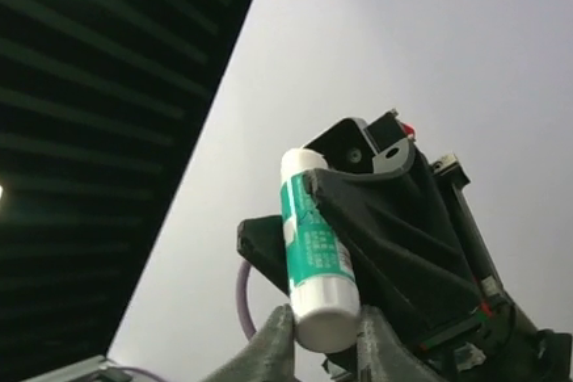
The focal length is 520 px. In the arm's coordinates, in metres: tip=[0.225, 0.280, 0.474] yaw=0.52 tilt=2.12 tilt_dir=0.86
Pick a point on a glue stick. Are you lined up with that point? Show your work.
Glue stick: pixel (321, 281)
Spot straight below the gripper: (333, 319)
Offset right in the picture ≈ 0.004 m
Offset up in the picture ≈ -0.013 m, after correcting for the viewing angle (in raw pixels, the point is above the landing spot)
Picture right, in the arm's axes = (cos(yaw), sin(yaw)) = (cos(0.52), sin(0.52)) = (0.868, 0.497)
Picture up, in the arm's axes = (-sin(yaw), cos(yaw)) = (-0.497, 0.868)
Move = offset right · picture right + offset up · picture up = 0.004 · (0.868, 0.497) + (-0.013) · (-0.497, 0.868) = (0.010, -0.009) m
New position = tip + move = (0.225, 0.280) + (0.010, -0.009) = (0.235, 0.271) m
Distance to move = √(0.010² + (-0.009)²) = 0.013 m
Lined up (within 0.02 m)? 0.013 < 0.02, so yes
